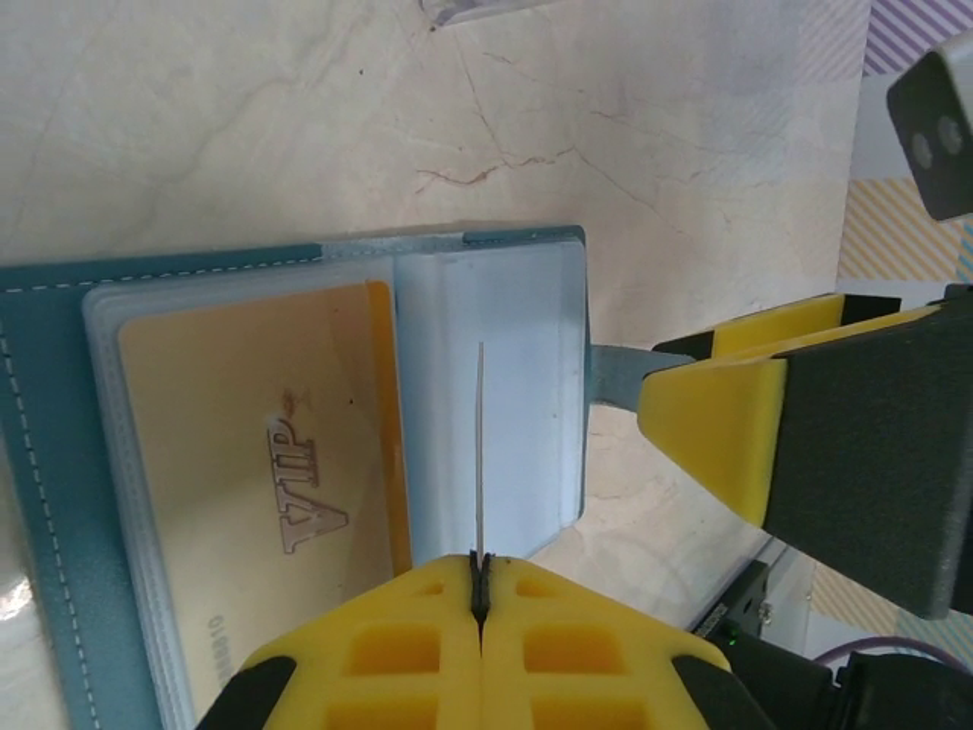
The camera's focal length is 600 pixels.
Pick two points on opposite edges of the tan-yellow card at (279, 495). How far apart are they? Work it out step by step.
Physical size ~ 5.4 cm
Endpoints: (156, 519), (403, 472)
Size in pixels = sqrt((403 - 156)**2 + (519 - 472)**2) = 251 px
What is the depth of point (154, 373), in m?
0.099
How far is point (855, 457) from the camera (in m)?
0.111
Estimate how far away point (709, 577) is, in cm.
36.1
